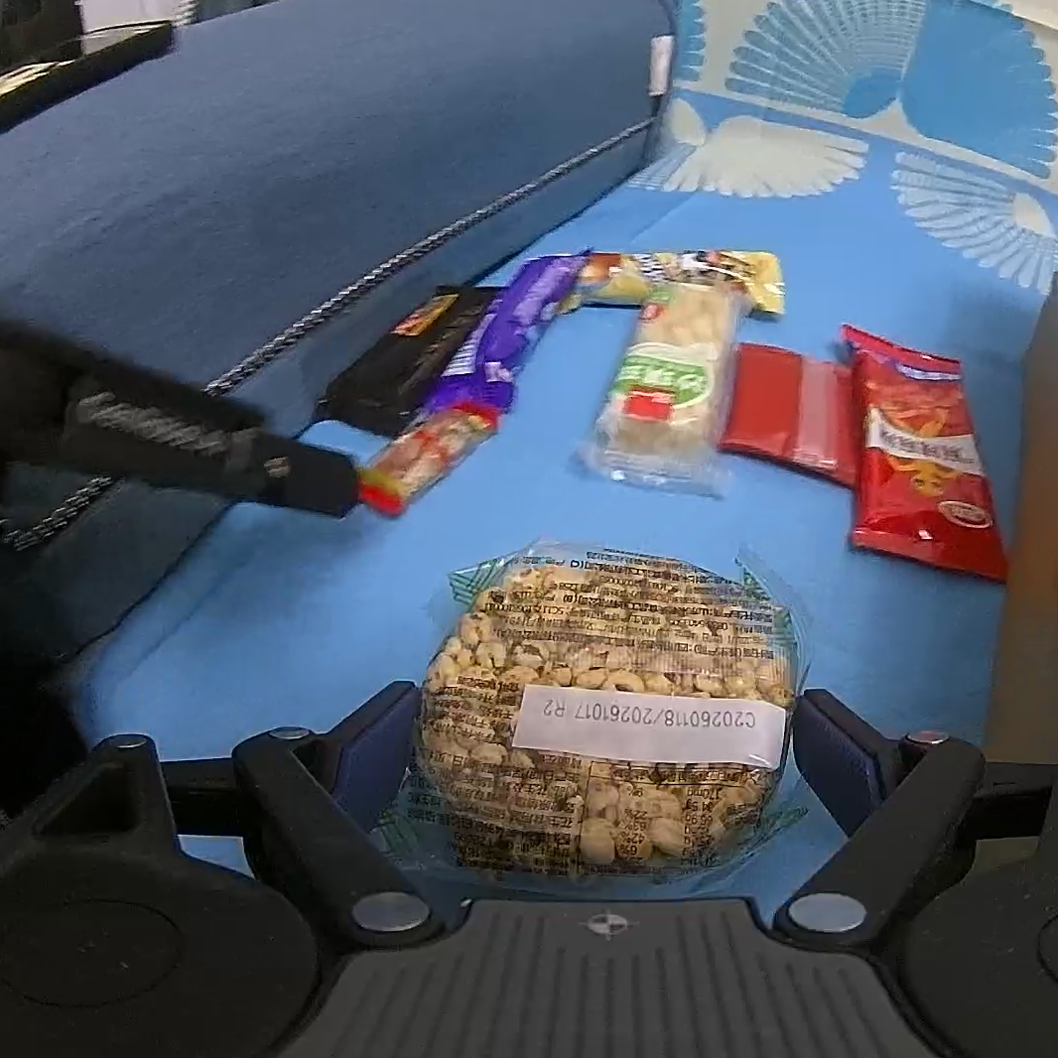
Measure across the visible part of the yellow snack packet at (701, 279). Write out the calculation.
Actual span ≈ 10.3 cm
Edge pixels: (583, 271), (783, 285)
Span in pixels = √((783 - 583)² + (285 - 271)²) = 200 px
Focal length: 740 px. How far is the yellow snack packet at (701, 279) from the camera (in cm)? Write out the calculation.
Depth = focal length × actual span / span in pixels = 740 × 10.3 / 200 = 38.1 cm
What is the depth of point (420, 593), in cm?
24.2
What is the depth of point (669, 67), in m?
0.523
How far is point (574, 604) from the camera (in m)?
0.146
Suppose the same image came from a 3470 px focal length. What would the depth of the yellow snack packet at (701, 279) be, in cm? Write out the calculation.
Depth = focal length × actual span / span in pixels = 3470 × 10.3 / 200 = 178.7 cm
